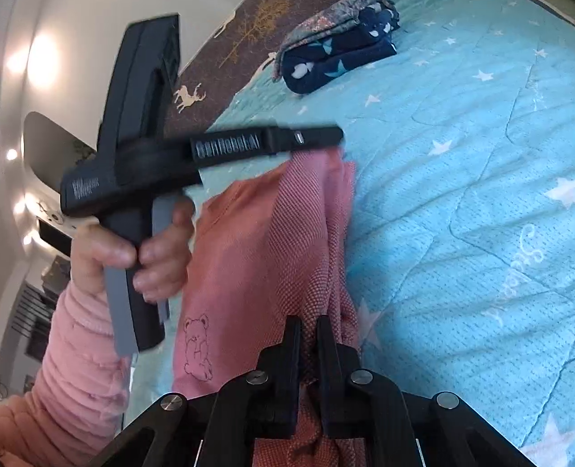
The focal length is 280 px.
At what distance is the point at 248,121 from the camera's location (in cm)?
85.7

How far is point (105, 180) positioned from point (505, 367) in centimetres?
20.5

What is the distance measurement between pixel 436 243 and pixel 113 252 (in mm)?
183

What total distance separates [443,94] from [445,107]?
0.028 meters

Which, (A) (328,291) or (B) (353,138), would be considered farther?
(B) (353,138)

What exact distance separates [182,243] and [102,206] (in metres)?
0.057

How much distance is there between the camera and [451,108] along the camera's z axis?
189mm

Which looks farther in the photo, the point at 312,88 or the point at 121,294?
the point at 312,88

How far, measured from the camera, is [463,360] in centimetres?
9.3

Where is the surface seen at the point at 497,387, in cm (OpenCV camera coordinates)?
(8.5, 6.2, 7.5)

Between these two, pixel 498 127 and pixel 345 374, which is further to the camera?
pixel 498 127

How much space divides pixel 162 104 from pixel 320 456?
0.645ft

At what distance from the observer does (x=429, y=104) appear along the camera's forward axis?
0.689ft

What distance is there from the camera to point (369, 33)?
312 millimetres

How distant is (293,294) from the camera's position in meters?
0.130

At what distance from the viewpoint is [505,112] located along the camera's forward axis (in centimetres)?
15.2

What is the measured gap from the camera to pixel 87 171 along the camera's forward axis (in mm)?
116

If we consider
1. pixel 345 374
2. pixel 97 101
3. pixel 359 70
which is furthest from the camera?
pixel 97 101

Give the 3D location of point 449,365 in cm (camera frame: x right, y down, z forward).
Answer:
(7.1, 5.7, 9.7)

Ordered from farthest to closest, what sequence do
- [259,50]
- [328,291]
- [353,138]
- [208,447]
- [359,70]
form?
[259,50], [359,70], [353,138], [328,291], [208,447]

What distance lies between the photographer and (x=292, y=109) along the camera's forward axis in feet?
1.516

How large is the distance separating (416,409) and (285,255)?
0.097 m

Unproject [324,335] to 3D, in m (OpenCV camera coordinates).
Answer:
(0.014, 0.040, 0.103)
